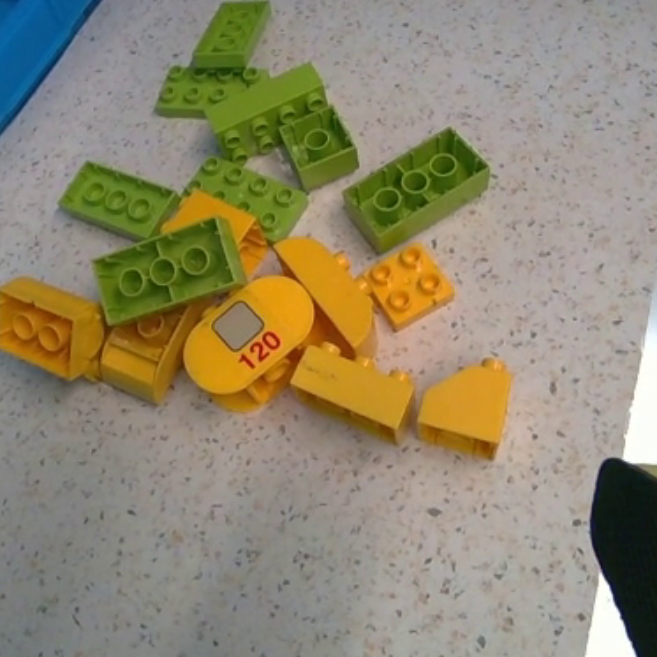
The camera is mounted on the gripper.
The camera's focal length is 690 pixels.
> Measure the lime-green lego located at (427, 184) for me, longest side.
6.8 cm
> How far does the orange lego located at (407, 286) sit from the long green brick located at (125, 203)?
15.8 cm
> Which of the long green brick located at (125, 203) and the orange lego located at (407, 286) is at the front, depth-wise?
the orange lego
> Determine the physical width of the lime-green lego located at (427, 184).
3.7 cm
